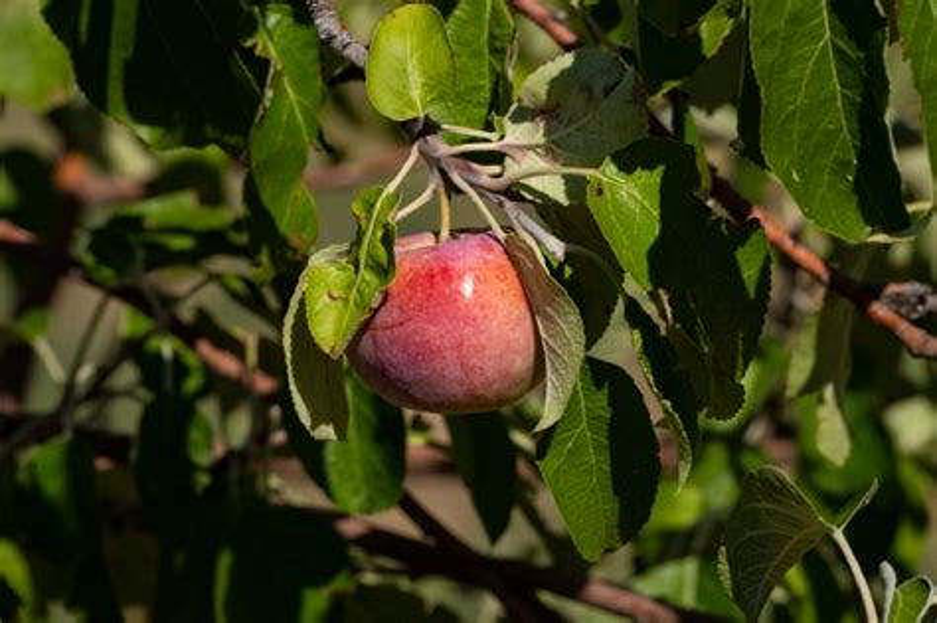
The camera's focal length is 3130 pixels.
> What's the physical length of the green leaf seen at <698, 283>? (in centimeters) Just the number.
9.9
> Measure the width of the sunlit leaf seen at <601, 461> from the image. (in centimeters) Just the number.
4.4
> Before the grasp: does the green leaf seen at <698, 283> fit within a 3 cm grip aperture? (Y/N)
N
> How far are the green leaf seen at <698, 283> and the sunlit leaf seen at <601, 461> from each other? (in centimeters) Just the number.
7.7
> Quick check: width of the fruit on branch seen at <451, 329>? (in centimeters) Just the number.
6.5
